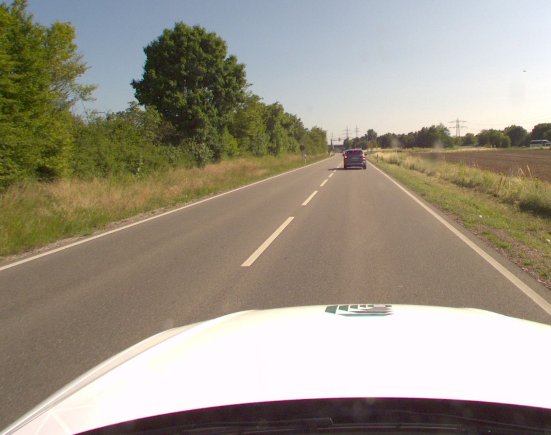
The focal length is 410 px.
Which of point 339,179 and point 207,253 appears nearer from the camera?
point 207,253

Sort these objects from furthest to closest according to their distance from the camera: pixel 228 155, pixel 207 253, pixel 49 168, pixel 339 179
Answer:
pixel 228 155, pixel 339 179, pixel 49 168, pixel 207 253

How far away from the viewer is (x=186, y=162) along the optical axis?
22.8 m

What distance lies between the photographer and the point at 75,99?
14.6 m

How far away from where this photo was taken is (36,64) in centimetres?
1153

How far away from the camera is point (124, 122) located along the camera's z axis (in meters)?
19.0

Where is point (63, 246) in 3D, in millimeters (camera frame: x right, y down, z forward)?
(-3437, 395, 7824)

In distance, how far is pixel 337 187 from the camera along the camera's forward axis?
1624cm

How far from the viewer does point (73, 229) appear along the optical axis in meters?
9.39

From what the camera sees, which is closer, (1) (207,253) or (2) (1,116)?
(1) (207,253)

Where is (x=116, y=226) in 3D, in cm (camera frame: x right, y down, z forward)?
(-338, 11, 999)

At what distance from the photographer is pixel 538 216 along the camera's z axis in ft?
27.8

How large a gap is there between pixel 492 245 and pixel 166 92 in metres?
20.7

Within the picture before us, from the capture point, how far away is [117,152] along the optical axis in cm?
1723

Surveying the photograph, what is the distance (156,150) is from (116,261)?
14.7 meters

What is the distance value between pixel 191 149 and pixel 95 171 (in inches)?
350

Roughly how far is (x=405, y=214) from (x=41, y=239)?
7.15 meters

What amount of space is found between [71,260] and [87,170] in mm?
9033

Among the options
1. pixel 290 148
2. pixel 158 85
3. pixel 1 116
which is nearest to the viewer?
pixel 1 116

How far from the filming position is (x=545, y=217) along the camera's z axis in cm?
835

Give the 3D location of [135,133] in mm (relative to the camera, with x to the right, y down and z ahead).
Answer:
(-6026, -3792, 19347)

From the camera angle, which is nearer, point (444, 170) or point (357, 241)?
point (357, 241)

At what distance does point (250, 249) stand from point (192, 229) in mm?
2444
